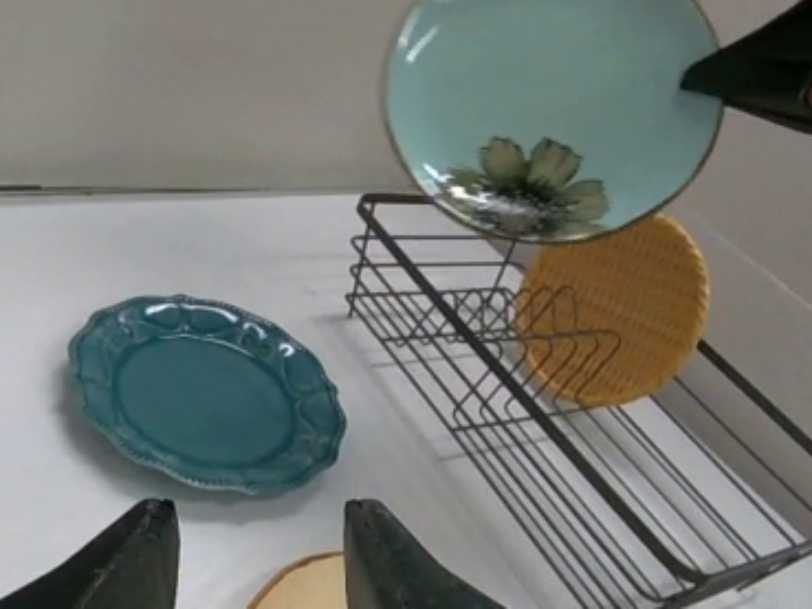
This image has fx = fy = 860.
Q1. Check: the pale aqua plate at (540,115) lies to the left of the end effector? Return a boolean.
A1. False

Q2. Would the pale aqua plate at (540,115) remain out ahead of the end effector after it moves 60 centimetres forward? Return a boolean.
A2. False

